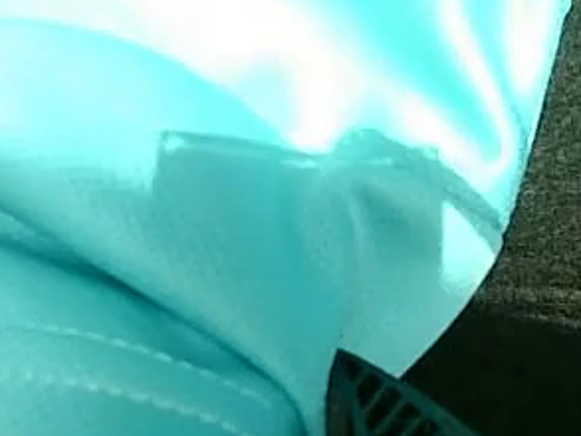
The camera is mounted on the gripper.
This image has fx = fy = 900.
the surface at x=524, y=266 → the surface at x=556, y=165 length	25 millimetres
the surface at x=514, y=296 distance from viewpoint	212 millimetres
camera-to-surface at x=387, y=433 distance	111 millimetres
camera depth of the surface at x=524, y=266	209 millimetres
